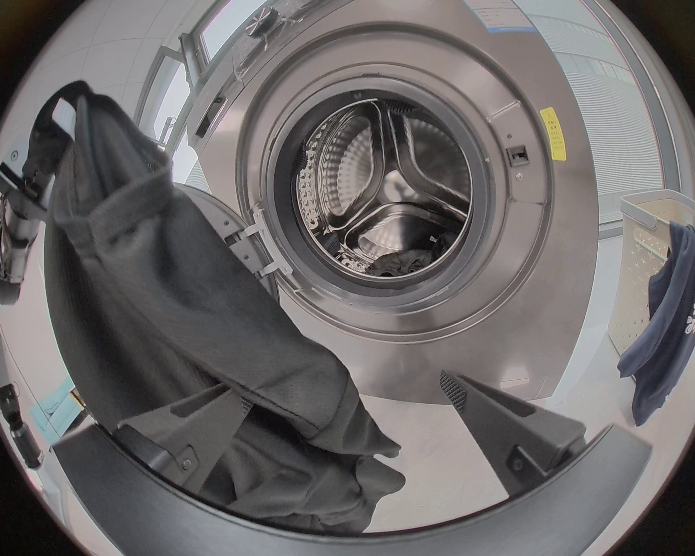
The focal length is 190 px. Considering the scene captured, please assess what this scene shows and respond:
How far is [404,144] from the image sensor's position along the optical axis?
0.39m

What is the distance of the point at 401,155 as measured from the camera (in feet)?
1.30

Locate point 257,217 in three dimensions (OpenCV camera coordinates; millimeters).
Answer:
(-165, -109, 313)

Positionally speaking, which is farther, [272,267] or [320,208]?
[320,208]

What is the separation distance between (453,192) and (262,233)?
0.44 meters

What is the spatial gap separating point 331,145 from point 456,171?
34.9cm

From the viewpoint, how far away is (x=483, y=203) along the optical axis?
0.16 metres

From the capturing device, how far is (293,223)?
32.9cm

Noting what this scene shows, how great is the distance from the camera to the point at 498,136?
0.13 meters

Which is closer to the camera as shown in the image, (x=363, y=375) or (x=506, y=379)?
(x=506, y=379)

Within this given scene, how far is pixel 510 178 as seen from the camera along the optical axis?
141mm

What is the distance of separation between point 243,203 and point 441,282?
35.8 cm

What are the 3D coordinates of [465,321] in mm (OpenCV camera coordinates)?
(167, 62, 237)

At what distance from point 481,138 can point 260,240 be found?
1.170ft

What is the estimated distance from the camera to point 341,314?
34.7 centimetres

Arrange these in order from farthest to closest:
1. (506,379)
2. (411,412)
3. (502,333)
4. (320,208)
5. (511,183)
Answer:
(320,208) > (411,412) > (506,379) > (502,333) > (511,183)

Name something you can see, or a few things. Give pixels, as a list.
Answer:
- cloth (181,304)

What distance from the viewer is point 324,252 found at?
376 millimetres
